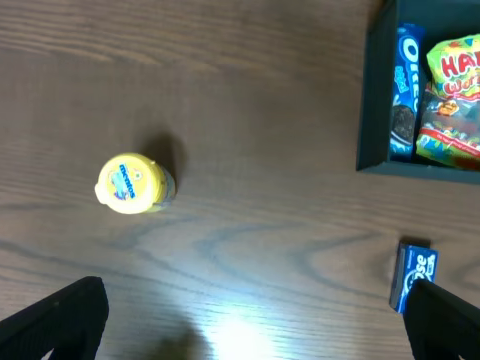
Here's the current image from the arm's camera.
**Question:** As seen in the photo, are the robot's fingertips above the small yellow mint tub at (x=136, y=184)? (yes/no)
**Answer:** No

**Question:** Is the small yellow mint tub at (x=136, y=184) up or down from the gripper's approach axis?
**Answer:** Down

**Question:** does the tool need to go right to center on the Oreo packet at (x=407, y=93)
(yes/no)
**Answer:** Yes

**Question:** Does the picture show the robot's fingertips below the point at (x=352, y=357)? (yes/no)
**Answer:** No

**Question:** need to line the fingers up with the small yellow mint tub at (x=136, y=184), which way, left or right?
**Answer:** Left

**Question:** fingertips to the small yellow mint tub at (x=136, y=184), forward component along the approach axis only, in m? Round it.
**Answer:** 0.19 m

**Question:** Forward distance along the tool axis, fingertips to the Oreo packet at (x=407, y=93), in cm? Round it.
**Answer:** 29 cm

